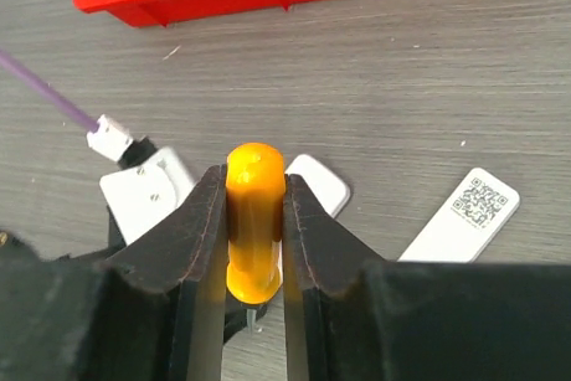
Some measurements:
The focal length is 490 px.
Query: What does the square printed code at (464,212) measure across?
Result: 2.4 centimetres
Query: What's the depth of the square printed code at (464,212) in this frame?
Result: 32.1 centimetres
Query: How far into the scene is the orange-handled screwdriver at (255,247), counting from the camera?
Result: 13.4 centimetres
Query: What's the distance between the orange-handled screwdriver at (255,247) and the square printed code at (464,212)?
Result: 23.2 centimetres
